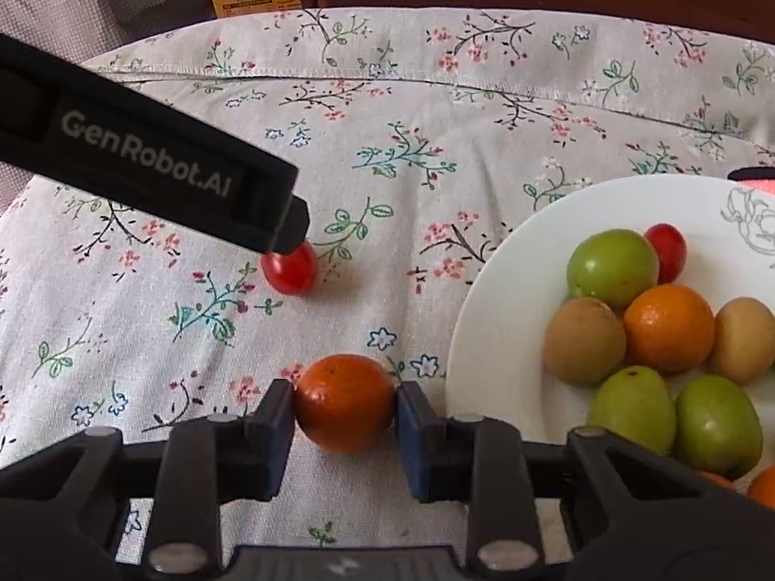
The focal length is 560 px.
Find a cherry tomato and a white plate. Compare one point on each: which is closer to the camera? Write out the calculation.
Cherry tomato: at (293, 273), depth ≈ 20.6 cm
White plate: at (752, 243), depth ≈ 18.5 cm
Compare the depths: 18.5 < 20.6
Answer: white plate
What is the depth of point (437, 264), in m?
0.214
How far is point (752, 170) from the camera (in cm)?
20.5
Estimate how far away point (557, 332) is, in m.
0.162
